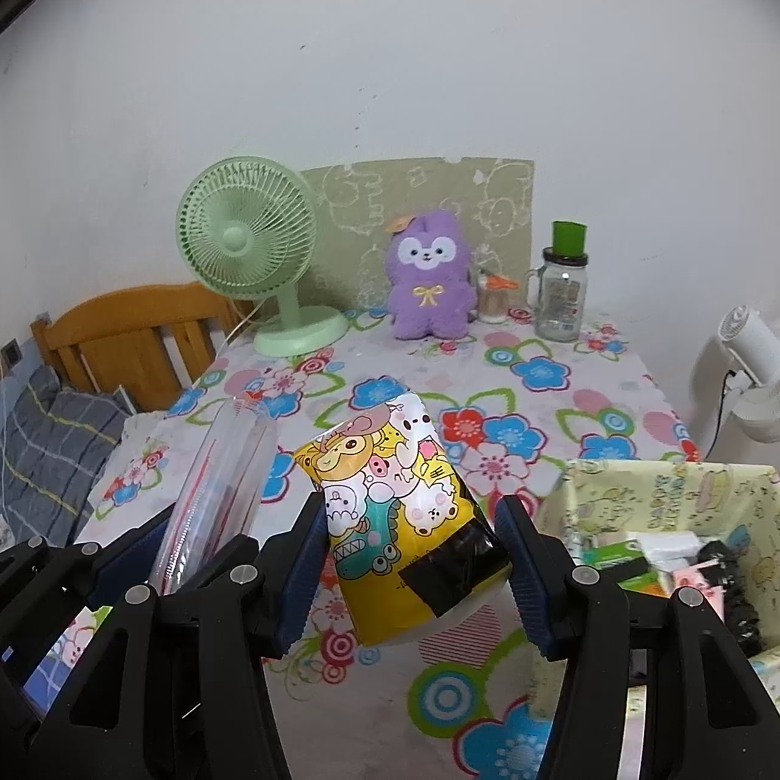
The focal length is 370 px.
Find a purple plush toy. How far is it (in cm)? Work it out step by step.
Position in the image: (429, 277)
Endpoints: (389, 277), (467, 273)
Apparent size = sqrt((467 - 389)^2 + (277 - 273)^2) = 78 px
Actual size ≈ 12.5 cm
Distance from the camera = focal length * actual size / apparent size = 370 * 12.5 / 78 = 59.3 cm
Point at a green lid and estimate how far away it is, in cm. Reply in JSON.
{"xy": [568, 239], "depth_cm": 46.7}
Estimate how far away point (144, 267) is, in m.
0.668
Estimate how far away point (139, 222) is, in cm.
60.1
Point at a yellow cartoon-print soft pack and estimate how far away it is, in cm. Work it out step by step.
Position in the image: (393, 477)
Endpoints: (330, 540), (460, 494)
Apparent size = sqrt((460 - 330)^2 + (540 - 494)^2) = 138 px
Actual size ≈ 4.2 cm
Distance from the camera = focal length * actual size / apparent size = 370 * 4.2 / 138 = 11.3 cm
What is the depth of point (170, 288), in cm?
66.8
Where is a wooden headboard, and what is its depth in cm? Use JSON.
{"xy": [133, 333], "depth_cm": 74.5}
